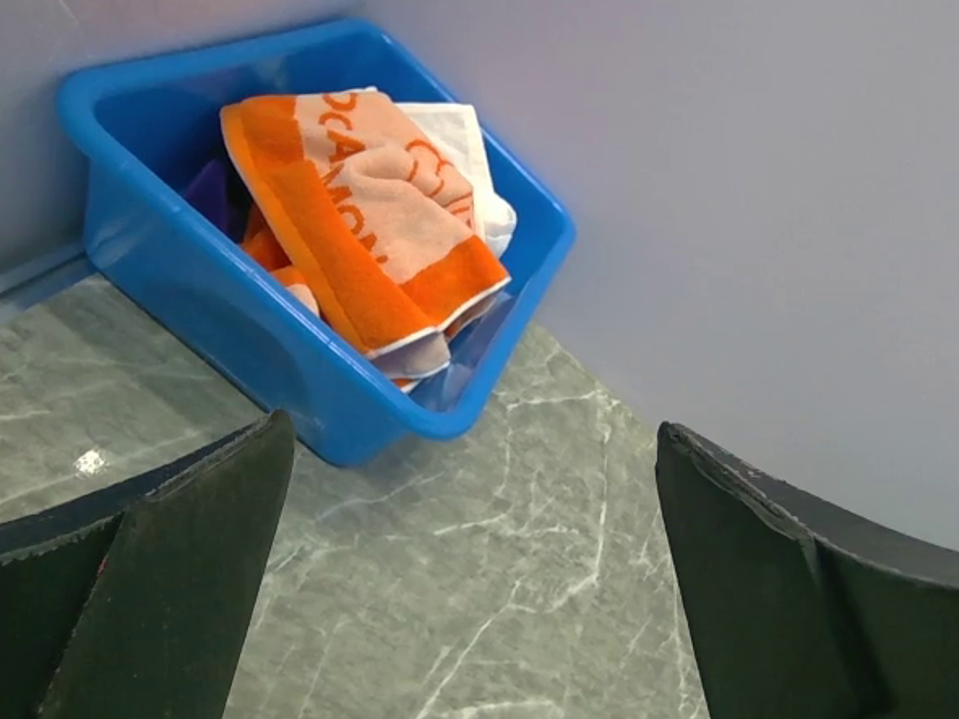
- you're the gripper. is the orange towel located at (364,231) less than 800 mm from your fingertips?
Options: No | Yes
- Yes
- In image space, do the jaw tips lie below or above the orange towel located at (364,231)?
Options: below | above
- below
